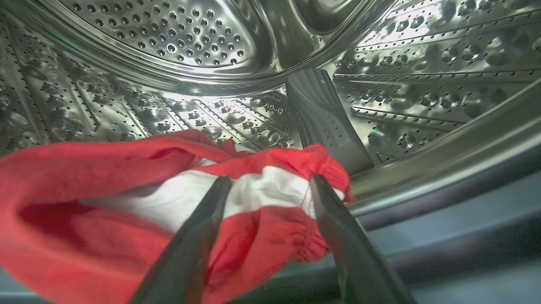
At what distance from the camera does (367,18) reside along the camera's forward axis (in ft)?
0.780
